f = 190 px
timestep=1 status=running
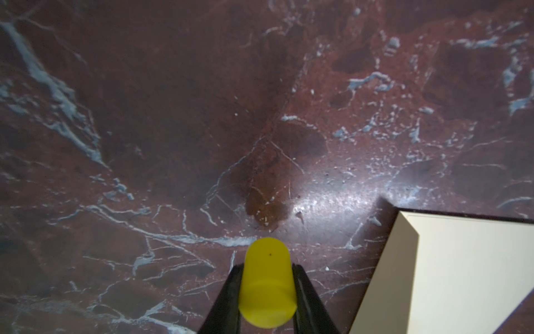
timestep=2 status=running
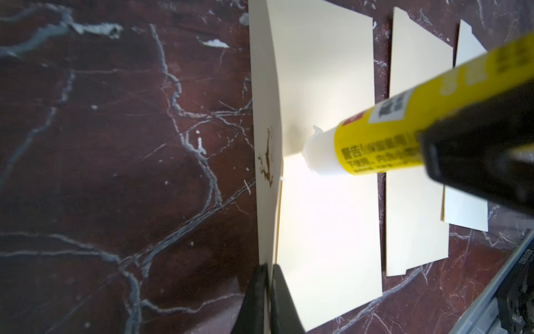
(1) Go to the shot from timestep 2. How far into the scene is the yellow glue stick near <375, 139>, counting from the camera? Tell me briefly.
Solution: The depth is 66 mm.
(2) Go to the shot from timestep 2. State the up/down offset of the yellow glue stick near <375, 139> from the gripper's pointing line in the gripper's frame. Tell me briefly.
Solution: Shift 66 mm up to line up.
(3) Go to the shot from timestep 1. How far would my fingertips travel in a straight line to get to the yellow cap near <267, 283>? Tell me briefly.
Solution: My estimate: 19 mm.
